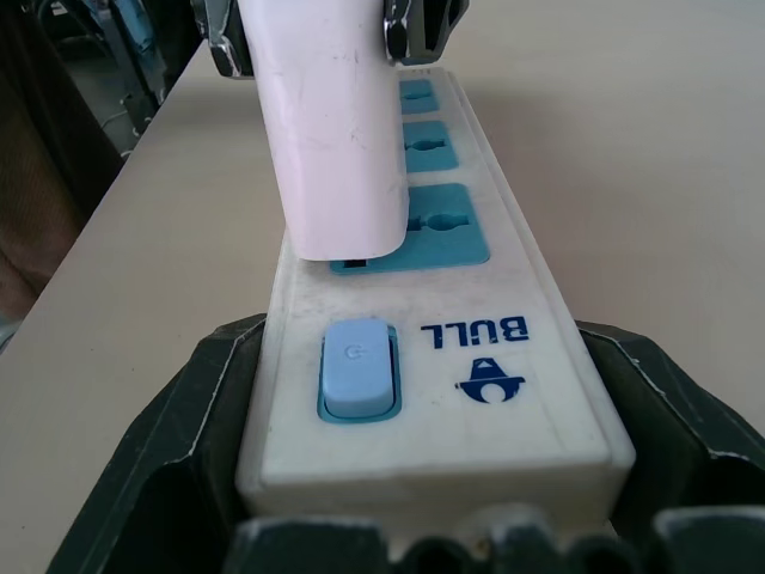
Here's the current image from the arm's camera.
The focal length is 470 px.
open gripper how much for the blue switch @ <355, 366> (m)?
About 0.011 metres.
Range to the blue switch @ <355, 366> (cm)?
About 7.2 centimetres from the camera.
